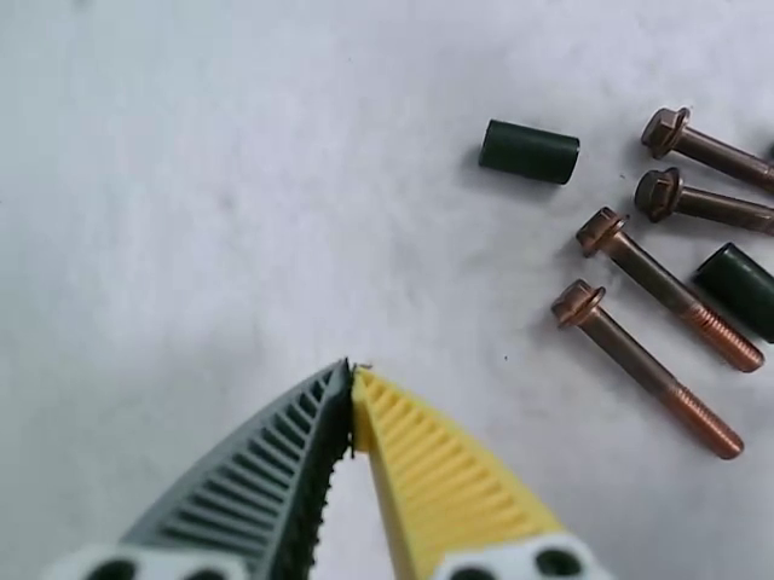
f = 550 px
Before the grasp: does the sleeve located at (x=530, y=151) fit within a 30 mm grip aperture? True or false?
True.
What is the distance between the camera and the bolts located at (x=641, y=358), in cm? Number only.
16.7
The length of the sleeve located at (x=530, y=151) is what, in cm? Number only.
3.1
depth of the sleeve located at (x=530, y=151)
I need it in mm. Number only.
185
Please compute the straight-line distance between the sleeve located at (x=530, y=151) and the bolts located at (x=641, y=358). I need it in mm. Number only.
75
